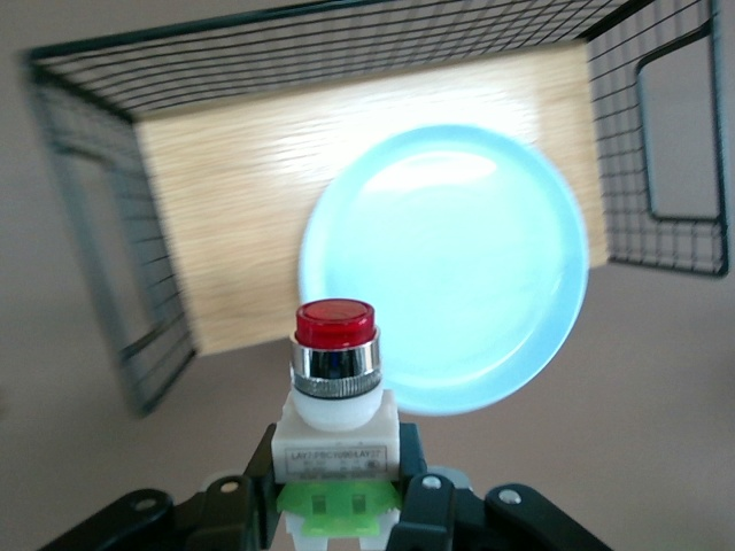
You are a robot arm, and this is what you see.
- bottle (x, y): no bottle in view
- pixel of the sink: sink not visible
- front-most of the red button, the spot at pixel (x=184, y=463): the red button
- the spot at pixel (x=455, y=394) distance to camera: 30.7 cm
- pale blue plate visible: yes
